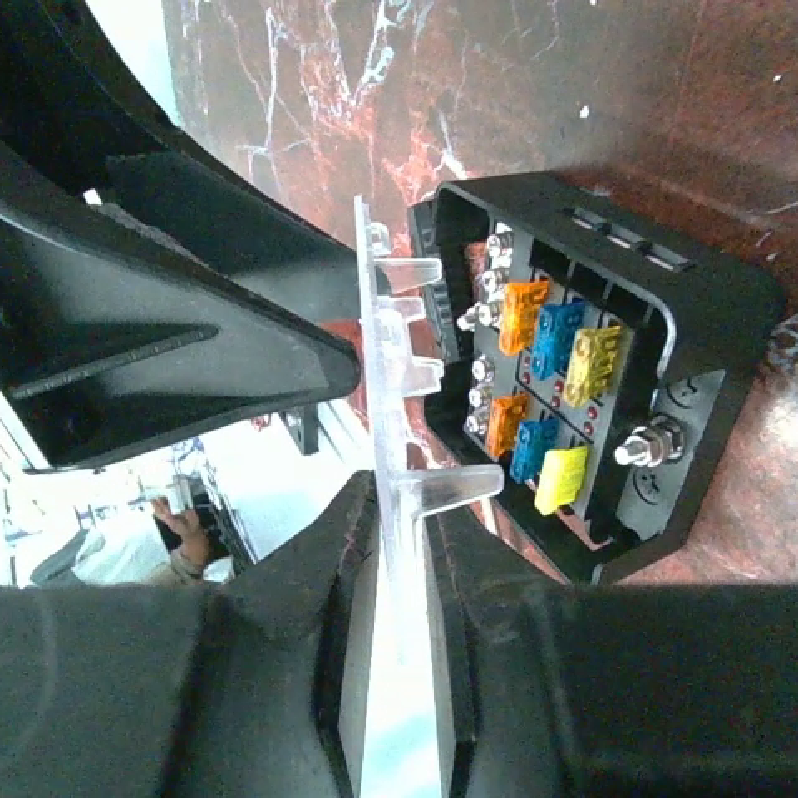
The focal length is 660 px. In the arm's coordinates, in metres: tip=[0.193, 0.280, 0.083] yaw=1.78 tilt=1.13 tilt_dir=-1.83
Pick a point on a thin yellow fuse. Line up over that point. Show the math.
Thin yellow fuse: pixel (564, 464)
Spot straight below the gripper: (542, 437)
Error right in the picture ~ 0.011 m
Error up in the picture ~ -0.002 m
Picture right, in the arm's axes = (cos(yaw), sin(yaw)) = (cos(1.78), sin(1.78)) = (-0.208, 0.978)
Picture up, in the arm's axes = (-sin(yaw), cos(yaw)) = (-0.978, -0.208)
Move = error right * picture right + error up * picture up = 0.011 * (-0.208, 0.978) + (-0.002) * (-0.978, -0.208) = (0.000, 0.011) m
Goal = tip + move = (0.193, 0.280) + (0.000, 0.011) = (0.193, 0.291) m
Distance to move = sqrt(0.000**2 + 0.011**2) = 0.011 m
Lined up before the move (within 0.02 m)? 0.011 < 0.02, so yes
